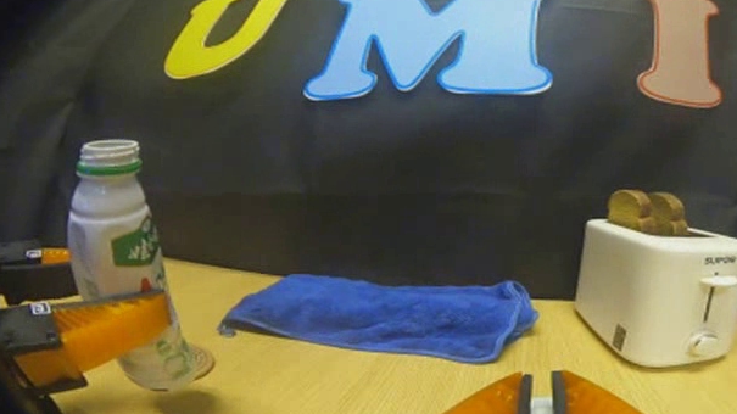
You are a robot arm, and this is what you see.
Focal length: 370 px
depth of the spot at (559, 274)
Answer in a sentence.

The range from the camera to the spot at (559, 274) is 45.3 centimeters.

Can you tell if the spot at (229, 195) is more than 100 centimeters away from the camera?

nope

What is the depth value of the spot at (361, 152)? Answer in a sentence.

Along the camera's viewing axis, the spot at (361, 152) is 53.0 centimeters out.

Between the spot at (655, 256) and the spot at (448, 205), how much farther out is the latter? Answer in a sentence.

The spot at (448, 205) is more remote from the camera than the spot at (655, 256) by 24.6 centimeters.

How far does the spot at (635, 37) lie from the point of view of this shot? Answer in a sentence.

In this image, the depth of the spot at (635, 37) is roughly 38.1 centimeters.

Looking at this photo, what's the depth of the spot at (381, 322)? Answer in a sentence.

The spot at (381, 322) sits 37.5 centimeters from the camera.

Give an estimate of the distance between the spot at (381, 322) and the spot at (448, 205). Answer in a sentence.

The distance from the spot at (381, 322) to the spot at (448, 205) is 20.8 centimeters.

